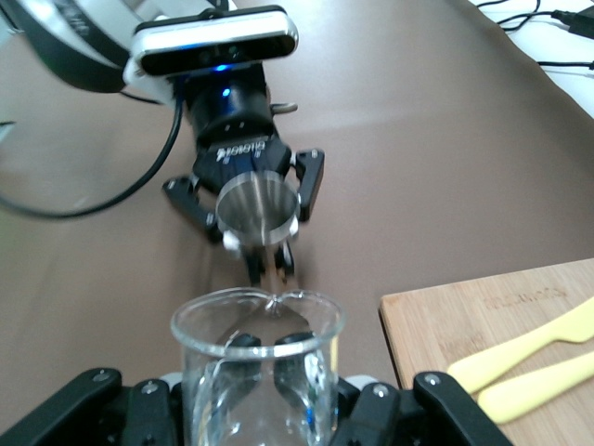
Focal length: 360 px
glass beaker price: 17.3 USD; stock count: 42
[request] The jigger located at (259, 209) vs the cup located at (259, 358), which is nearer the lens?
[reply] The cup
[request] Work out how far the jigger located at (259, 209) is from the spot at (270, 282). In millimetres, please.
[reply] 68 mm
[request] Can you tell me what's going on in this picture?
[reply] A black robot gripper holds a small metal cup just behind a clear glass beaker held by the nearer gripper, with a wooden board and yellow utensils off to the right.
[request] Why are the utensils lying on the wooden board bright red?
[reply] The utensils on the board are actually pale yellow, not red.
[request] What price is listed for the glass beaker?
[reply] The glass beaker is listed at 17.3 USD.
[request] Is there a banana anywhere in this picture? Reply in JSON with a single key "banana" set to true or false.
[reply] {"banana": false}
